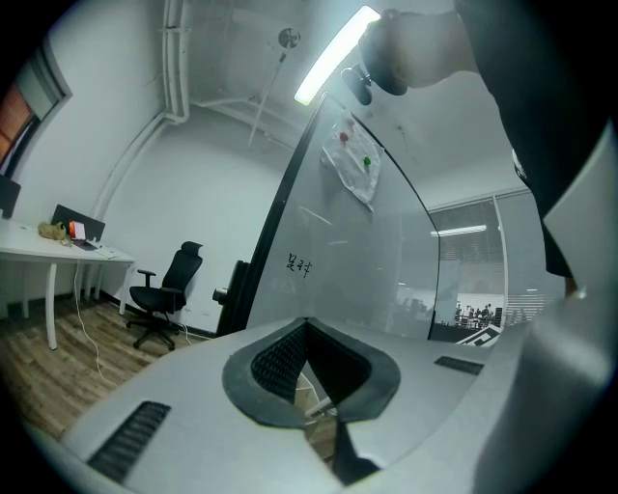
- Find the distance between the surface at 321,239 and the camera. In cm, please. Use a full sentence.
- From where the picture was taken, the surface at 321,239 is about 28 cm away.
- Please determine whether the surface at 190,314 is closer to the camera than the surface at 312,232.
- nope
- Who's closer to the camera, the surface at 241,164 or the surface at 174,277? Use a full sentence.
- Of the surface at 241,164 and the surface at 174,277, nearest the camera position is the surface at 174,277.
- How far from the camera would you say the surface at 174,220 is (cm)? Use a full sentence.
- The distance from the camera to the surface at 174,220 comes out to 153 cm.
- What's the distance between the surface at 312,232 and the surface at 190,314 (cm)? Use a full sentence.
- The vector from the surface at 312,232 to the surface at 190,314 has a length of 227 cm.
- For this image, determine the depth of the surface at 382,283. In cm, please. Use a full sentence.
- Along the camera's viewing axis, the surface at 382,283 is 39 cm out.
- How much is the distance from the surface at 174,220 to the surface at 382,283 (cm)? Use a full sentence.
- The surface at 174,220 and the surface at 382,283 are 235 cm apart.
